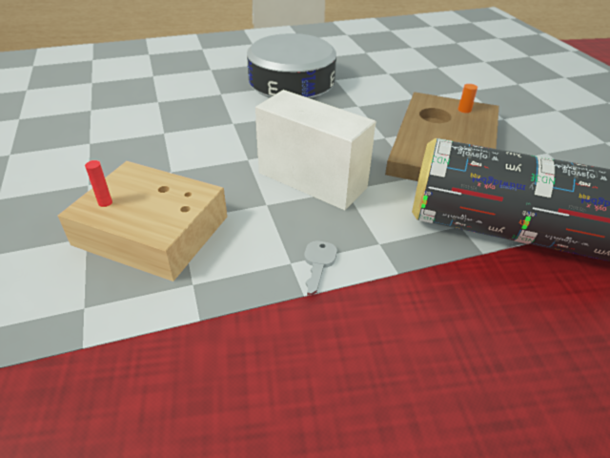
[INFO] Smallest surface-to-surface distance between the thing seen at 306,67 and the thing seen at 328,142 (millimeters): 88 millimetres
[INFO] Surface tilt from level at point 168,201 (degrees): 0 degrees
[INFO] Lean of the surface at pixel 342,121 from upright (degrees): 90 degrees
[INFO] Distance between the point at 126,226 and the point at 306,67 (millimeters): 230 millimetres
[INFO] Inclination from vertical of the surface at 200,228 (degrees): 0 degrees
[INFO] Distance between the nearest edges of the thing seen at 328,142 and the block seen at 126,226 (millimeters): 51 millimetres
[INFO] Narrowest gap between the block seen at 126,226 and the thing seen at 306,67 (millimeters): 163 millimetres
